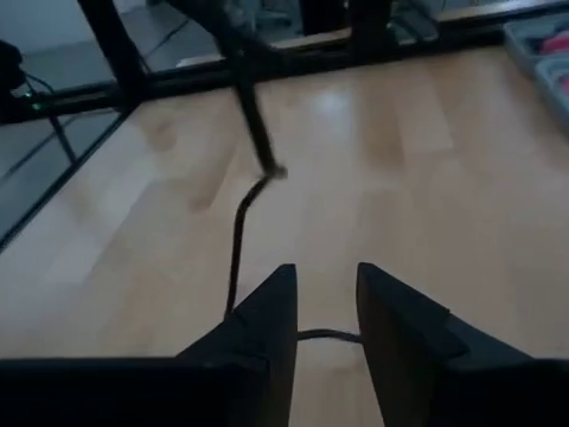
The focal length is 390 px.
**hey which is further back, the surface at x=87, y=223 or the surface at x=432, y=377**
the surface at x=87, y=223

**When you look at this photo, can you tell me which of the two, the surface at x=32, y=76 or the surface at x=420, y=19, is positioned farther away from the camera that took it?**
the surface at x=32, y=76

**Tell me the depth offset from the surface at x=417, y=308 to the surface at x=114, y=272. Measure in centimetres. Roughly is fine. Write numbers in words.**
twenty-three centimetres

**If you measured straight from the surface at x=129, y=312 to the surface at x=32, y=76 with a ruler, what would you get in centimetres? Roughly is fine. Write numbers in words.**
sixty centimetres

